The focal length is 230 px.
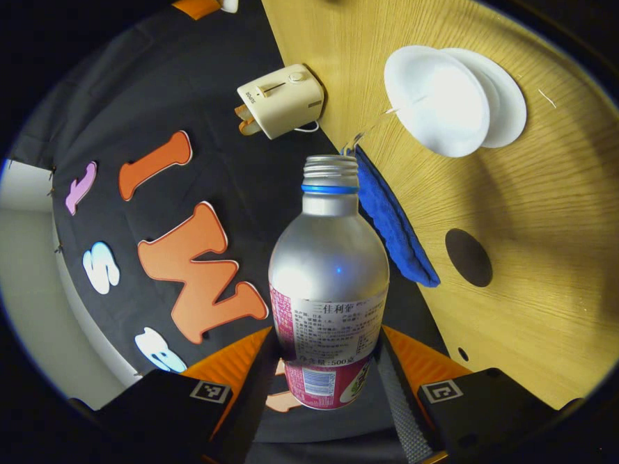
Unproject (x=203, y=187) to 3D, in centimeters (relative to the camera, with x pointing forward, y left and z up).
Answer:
(55.5, 29.2, 14.1)

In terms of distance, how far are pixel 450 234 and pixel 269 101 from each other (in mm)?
390

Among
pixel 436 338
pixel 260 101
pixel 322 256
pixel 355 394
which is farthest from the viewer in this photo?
pixel 436 338

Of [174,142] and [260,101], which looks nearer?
[260,101]

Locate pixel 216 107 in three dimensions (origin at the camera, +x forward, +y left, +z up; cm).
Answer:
(47.5, 25.3, 38.2)

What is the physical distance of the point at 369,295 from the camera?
0.092m

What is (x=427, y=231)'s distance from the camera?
0.303 m

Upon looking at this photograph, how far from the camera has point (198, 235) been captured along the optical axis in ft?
1.720

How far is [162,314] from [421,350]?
2.348 feet

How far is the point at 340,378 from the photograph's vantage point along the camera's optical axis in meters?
0.101

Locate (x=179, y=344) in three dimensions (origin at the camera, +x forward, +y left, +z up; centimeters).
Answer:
(53.2, 42.1, -39.8)

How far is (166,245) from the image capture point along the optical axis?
526 millimetres

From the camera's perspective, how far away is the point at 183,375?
0.067m

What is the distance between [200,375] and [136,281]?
696 mm

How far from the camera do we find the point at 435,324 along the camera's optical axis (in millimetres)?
505

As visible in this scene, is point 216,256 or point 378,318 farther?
point 216,256

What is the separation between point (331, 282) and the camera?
0.088 meters

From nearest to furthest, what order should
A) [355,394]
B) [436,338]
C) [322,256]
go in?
[322,256] < [355,394] < [436,338]

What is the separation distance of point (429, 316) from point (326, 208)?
59.5 centimetres

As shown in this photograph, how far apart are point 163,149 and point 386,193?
2.028 feet

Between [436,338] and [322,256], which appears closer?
[322,256]

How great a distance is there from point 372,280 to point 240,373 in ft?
0.266

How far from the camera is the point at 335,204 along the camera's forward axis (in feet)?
0.314
